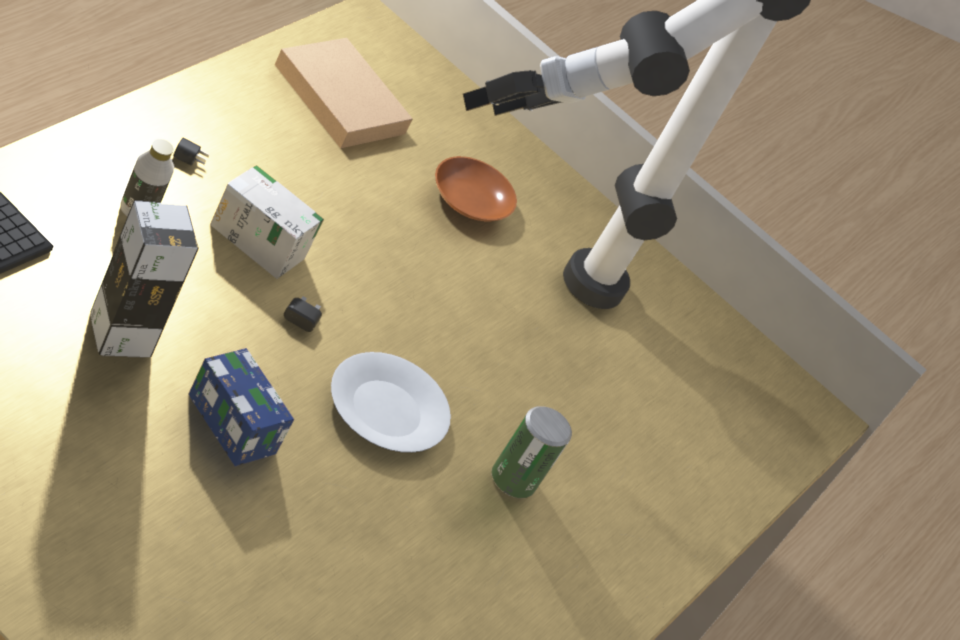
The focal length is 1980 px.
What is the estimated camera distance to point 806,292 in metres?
3.012

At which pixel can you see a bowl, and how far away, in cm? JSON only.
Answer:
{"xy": [475, 188], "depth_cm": 303.9}

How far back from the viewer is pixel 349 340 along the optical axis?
2.714 m

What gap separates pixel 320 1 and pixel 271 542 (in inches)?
90.46

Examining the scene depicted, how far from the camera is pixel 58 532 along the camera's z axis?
2.309m

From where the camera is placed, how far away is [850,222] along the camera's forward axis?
4.746 m

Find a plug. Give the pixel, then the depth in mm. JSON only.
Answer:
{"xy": [303, 314], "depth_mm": 2675}

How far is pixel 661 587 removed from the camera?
2.635 meters

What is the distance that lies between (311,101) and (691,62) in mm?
2111

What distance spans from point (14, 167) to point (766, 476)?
114.5 cm

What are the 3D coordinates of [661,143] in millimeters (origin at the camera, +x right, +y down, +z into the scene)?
(255, -248, 2791)

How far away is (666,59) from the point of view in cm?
253.6

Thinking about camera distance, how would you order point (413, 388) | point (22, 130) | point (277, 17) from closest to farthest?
point (413, 388), point (22, 130), point (277, 17)

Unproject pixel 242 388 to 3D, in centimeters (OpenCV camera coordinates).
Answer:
(-29.6, 8.5, 247.4)

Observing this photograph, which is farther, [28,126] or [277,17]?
[277,17]

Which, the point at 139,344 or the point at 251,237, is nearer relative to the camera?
the point at 139,344

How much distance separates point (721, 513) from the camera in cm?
277.7

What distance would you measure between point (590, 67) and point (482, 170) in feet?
1.619

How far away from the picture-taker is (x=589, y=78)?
2.593 m
